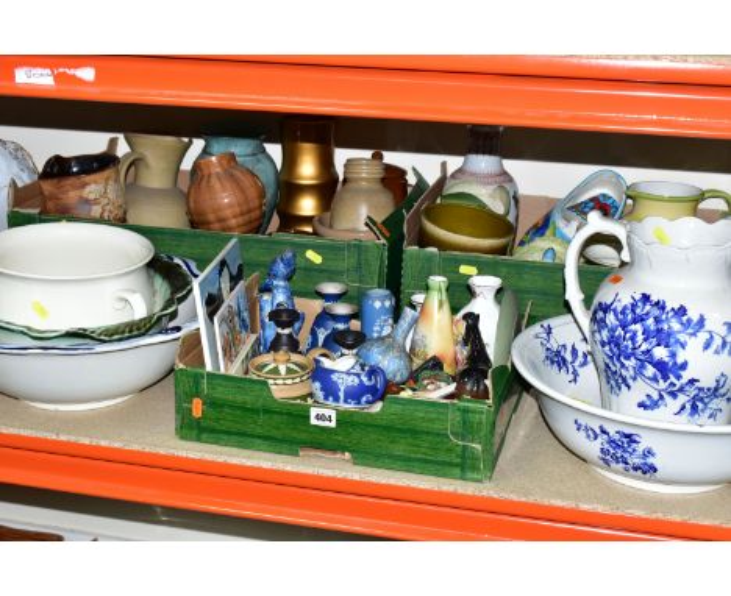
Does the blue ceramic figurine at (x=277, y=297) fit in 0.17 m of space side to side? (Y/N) Y
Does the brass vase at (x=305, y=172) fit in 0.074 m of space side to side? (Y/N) N
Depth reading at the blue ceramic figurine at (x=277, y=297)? 2.63 m, roughly.
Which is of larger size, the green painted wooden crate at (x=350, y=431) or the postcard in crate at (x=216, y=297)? In real life, the green painted wooden crate.
